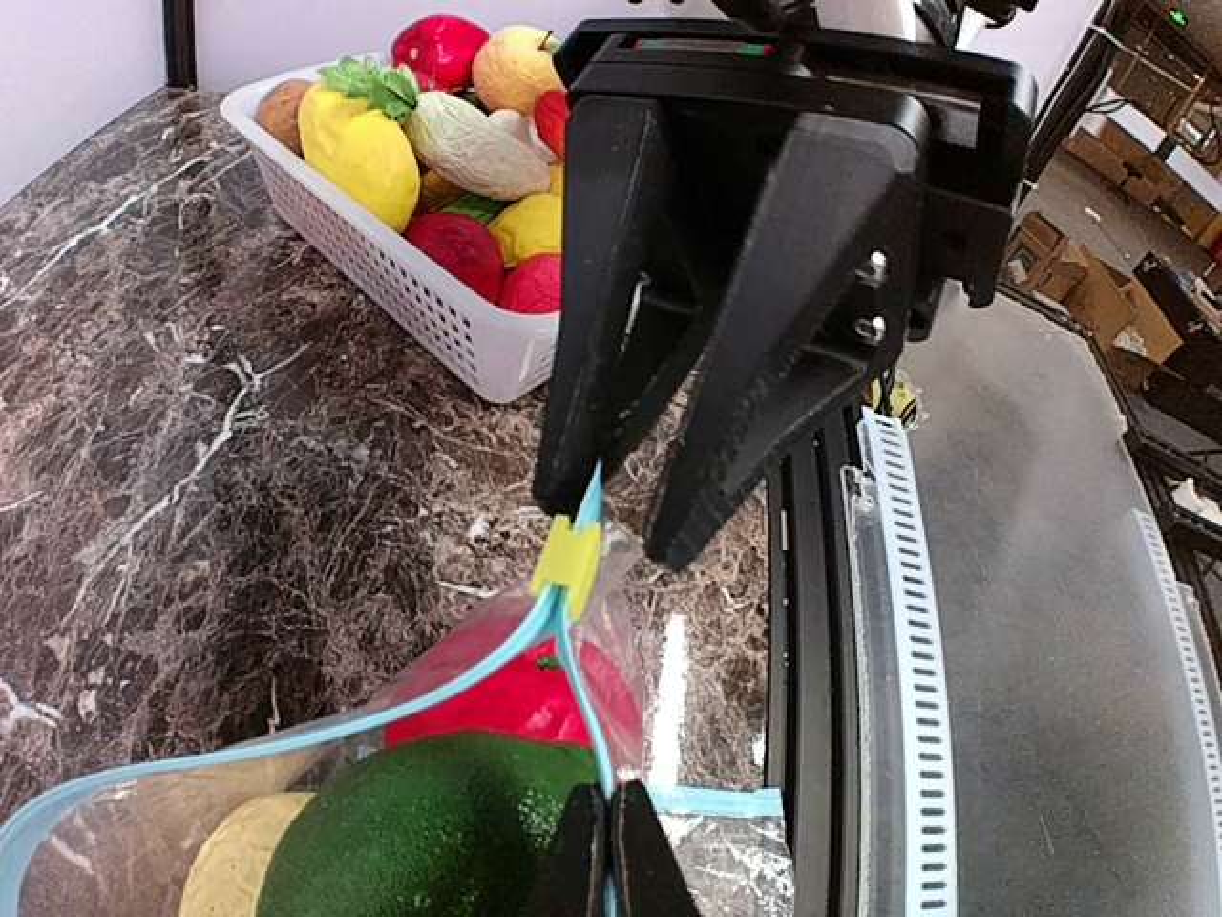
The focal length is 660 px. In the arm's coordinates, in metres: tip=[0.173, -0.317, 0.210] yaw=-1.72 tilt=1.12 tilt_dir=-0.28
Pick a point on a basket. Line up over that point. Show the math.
Basket: pixel (506, 339)
Where the gripper would land: (491, 870)
Error right in the image ≈ -0.021 m (as if seen from straight overhead; perspective puts the point's pixel right of the landing spot)
Error up in the image ≈ 0.213 m
Image right, in the arm's axes = (cos(yaw), sin(yaw)) = (cos(-1.72), sin(-1.72)) = (-0.149, -0.989)
Image up, in the arm's axes = (-sin(yaw), cos(yaw)) = (0.989, -0.149)
Move = error right × image right + error up × image up = -0.021 × (-0.149, -0.989) + 0.213 × (0.989, -0.149) = (0.214, -0.011) m
Target = tip + move = (0.173, -0.317) + (0.214, -0.011) = (0.387, -0.328) m
Distance to move = √(0.214² + (-0.011)²) = 0.214 m
Lined up before moving (within 0.02 m)? 0.214 ≥ 0.02, so no
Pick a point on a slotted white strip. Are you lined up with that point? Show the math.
Slotted white strip: pixel (930, 860)
Where the gripper would land: (491, 870)
Error right in the image ≈ 0.234 m
Error up in the image ≈ -0.009 m
Image right, in the arm's axes = (cos(yaw), sin(yaw)) = (cos(-1.72), sin(-1.72)) = (-0.149, -0.989)
Image up, in the arm's axes = (-sin(yaw), cos(yaw)) = (0.989, -0.149)
Move = error right × image right + error up × image up = 0.234 × (-0.149, -0.989) + (-0.009) × (0.989, -0.149) = (-0.044, -0.230) m
Target = tip + move = (0.173, -0.317) + (-0.044, -0.230) = (0.129, -0.547) m
Distance to move = √((-0.044)² + (-0.230)²) = 0.234 m
Lined up (within 0.02 m)? 0.234 ≥ 0.02, so no
